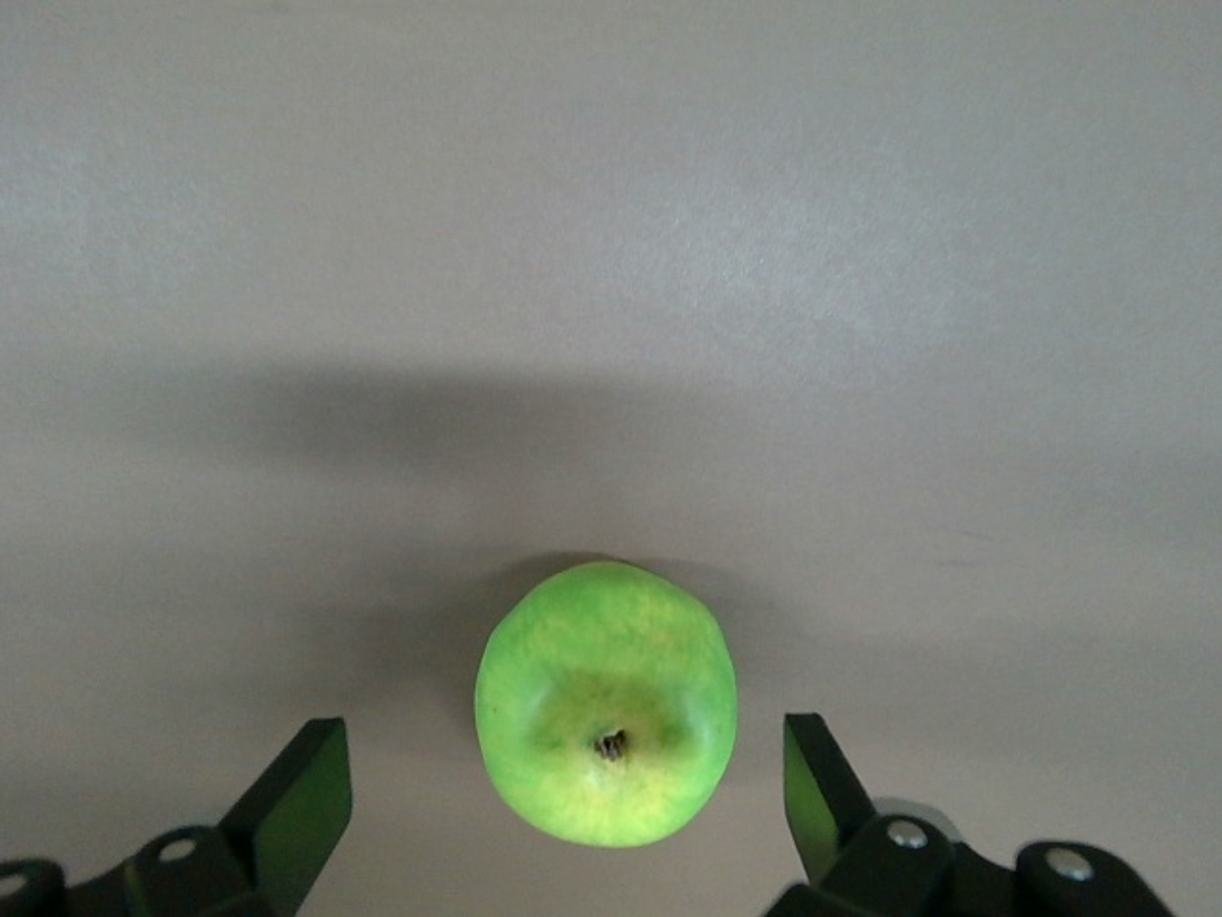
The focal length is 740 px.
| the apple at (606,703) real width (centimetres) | 7.3 |
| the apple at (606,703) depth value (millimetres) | 190 |
